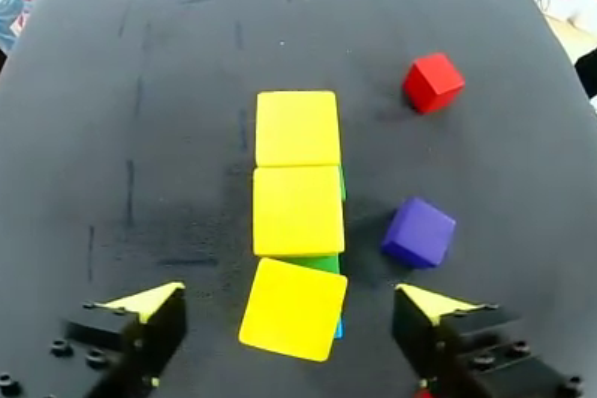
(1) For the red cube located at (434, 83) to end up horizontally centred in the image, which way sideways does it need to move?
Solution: Left
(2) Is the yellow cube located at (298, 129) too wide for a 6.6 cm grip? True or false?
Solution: False
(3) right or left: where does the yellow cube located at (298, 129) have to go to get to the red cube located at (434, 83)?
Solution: Right
